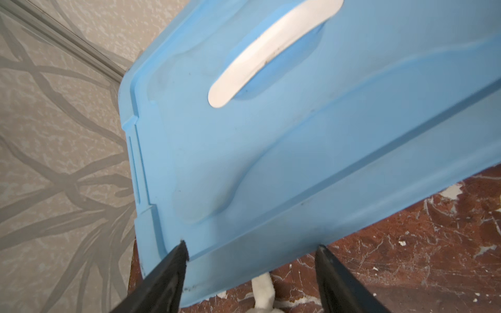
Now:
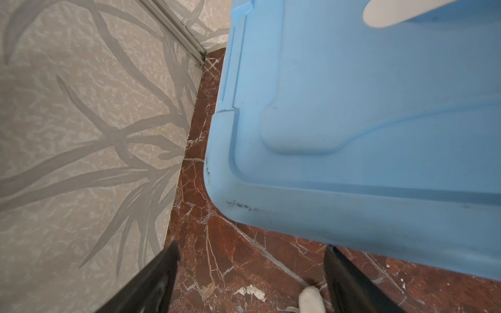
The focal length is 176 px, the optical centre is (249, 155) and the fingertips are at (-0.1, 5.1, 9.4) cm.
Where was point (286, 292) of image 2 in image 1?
[243, 283]
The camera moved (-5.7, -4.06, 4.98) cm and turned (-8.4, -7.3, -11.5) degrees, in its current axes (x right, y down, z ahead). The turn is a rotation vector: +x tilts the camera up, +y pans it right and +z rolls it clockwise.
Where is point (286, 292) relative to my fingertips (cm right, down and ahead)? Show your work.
Match in image 1: (243, 283)
Lens distortion: small
With the camera's turn undone = (243, 283) rotated by (8.4, 7.3, 11.5) degrees = (244, 246)
Disparity in y = 246 - 292 = -46 px
Pixels from centre = 246 - 155 = 91 px
Depth = (focal length * move down - pixels from centre * move ahead) / disparity = (176 * (-4.06) - 91 * 4.98) / (-46) = (-714.56 - 453.18) / (-46) = -1167.74 / (-46) = 25.4 cm
Right of the camera: about 5.3 cm
Down from the camera: about 18.5 cm
From the fingertips = (right, down, depth) - fingertips = (5.3, 18.5, 25.4) - (-0.1, 5.1, 9.4) = (5.4, 13.4, 16.0) cm
Between the fingers? no
